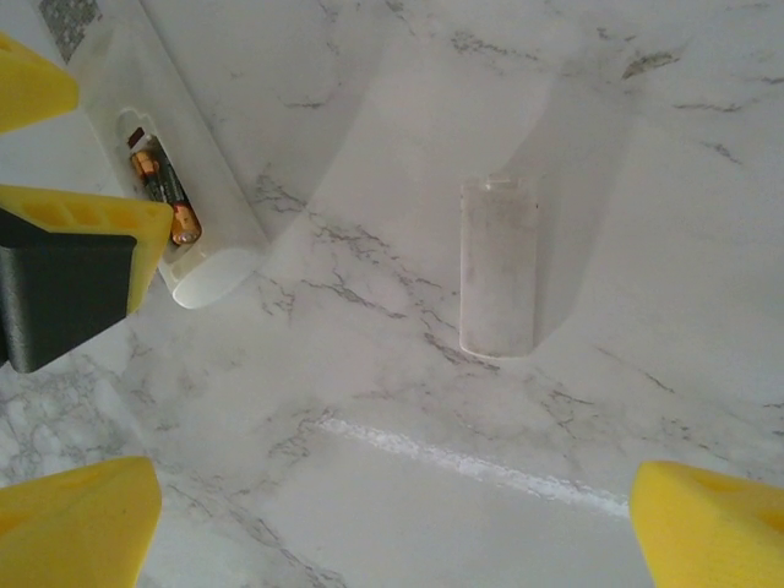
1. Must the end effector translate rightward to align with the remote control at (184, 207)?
No.
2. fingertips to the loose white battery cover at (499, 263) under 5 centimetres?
No.
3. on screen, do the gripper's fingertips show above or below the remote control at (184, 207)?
Below.
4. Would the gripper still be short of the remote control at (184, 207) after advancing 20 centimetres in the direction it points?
No.
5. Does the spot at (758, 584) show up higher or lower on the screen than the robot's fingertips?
Lower.
